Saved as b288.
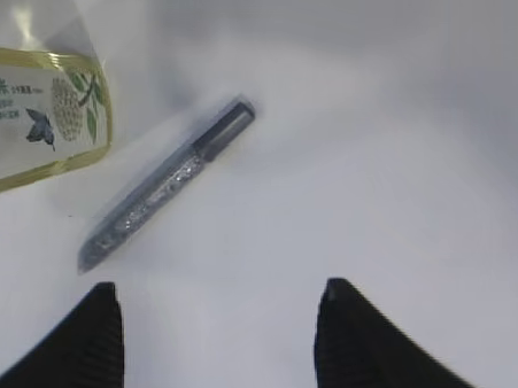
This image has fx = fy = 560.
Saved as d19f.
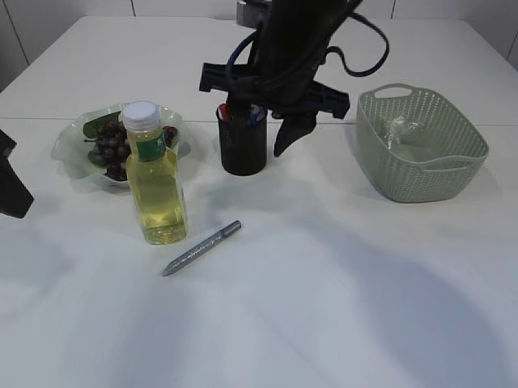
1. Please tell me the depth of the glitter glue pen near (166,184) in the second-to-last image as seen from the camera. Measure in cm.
28.6
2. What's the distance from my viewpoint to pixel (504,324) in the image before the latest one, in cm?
28.1
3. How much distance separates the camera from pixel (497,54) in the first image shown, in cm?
25.9
